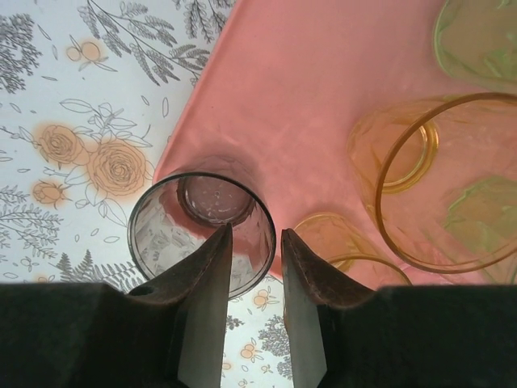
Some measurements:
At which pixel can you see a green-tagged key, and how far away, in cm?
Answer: I can't tell, because I don't see any green-tagged key.
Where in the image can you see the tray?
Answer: <307, 89>
